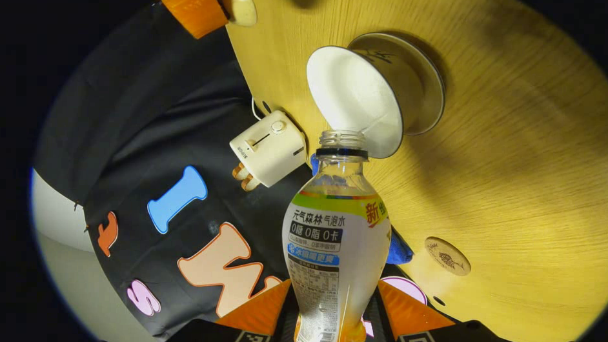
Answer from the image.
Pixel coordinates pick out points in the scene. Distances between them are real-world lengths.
What is the Euclidean distance between the spot at (323, 299) and the spot at (385, 328)? No need to be exact. Answer: 35 mm
Looking at this photo, is the spot at (453, 66) or the spot at (385, 328) farther from where the picture was taken? Answer: the spot at (453, 66)
Give the depth of the spot at (224, 326) relative to the camera. No need to be exact. Answer: 61 mm
How far into the scene is the spot at (303, 263), counting from the camera? No need to be exact. Answer: 83 mm
Looking at this photo, would you say the spot at (191, 77) is nearer to the camera than the spot at (323, 299)? (yes/no) Answer: no
How far from the camera would you say the spot at (471, 71) is? No need to be exact. Answer: 79 mm
